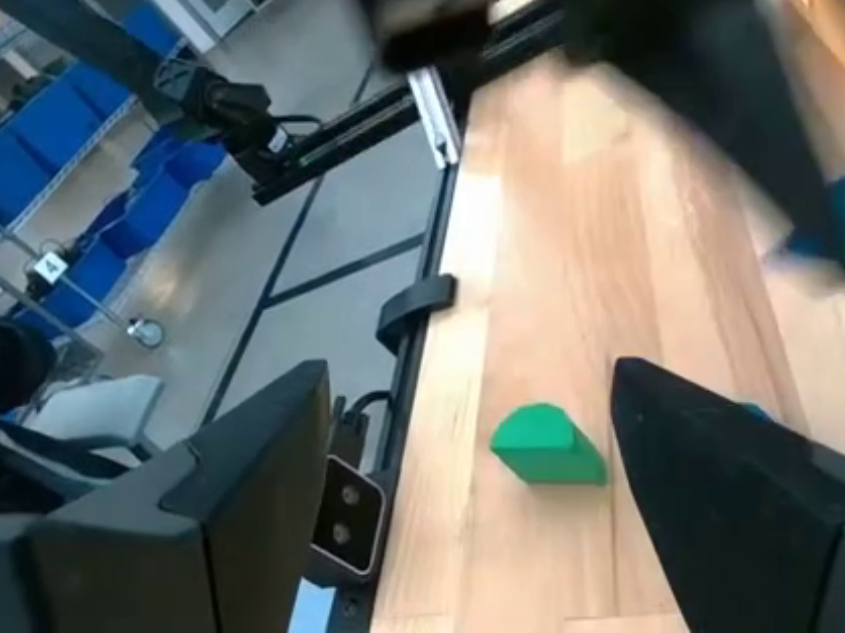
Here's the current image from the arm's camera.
Q: What's the green block at pixel (542, 445)'s width?
A: Close to 4.0 cm.
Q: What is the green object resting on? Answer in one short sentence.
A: The green object is resting on a wooden tabletop.
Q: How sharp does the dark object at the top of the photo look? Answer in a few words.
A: Blurry and out of focus
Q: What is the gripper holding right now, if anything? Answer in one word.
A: Nothing
